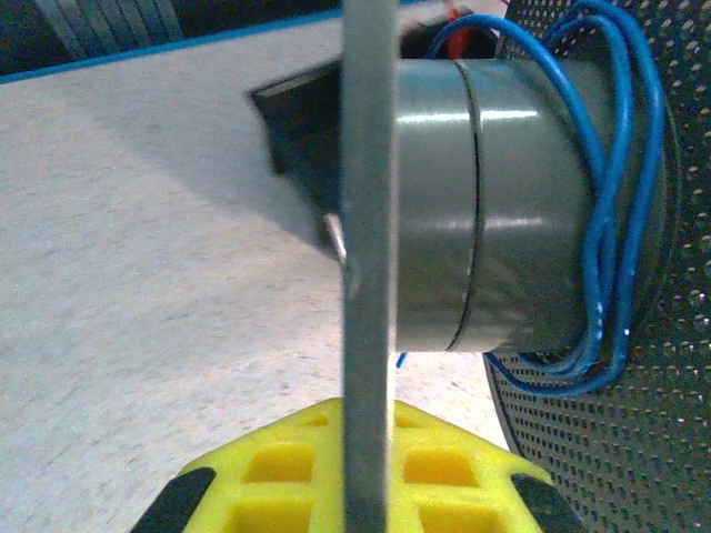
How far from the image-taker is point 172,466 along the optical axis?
1.037 feet

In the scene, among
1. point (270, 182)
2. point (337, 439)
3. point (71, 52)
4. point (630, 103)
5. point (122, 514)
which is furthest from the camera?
point (71, 52)

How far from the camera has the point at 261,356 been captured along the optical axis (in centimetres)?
35.2

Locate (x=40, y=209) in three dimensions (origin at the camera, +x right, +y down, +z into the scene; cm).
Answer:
(-29.6, -5.3, 40.2)

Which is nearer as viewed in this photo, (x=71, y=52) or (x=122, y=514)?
(x=122, y=514)

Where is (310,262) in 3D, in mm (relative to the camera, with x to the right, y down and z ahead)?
(-40, -3, 389)

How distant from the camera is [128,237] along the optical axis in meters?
0.39

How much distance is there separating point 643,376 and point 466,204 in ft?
0.22

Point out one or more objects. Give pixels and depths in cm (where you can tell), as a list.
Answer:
- blue cable (606, 222)
- perforated flange (622, 445)
- grey spool (467, 200): 10.1 cm

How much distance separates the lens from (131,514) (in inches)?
11.91

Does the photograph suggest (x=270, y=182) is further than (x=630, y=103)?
Yes

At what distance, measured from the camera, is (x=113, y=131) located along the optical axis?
1.454 feet

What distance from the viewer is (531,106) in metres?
0.10

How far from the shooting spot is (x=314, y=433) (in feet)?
0.24

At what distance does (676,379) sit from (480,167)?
68 mm

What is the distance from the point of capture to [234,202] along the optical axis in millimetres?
413

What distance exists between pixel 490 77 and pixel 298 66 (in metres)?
0.44

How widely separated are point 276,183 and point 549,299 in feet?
1.15
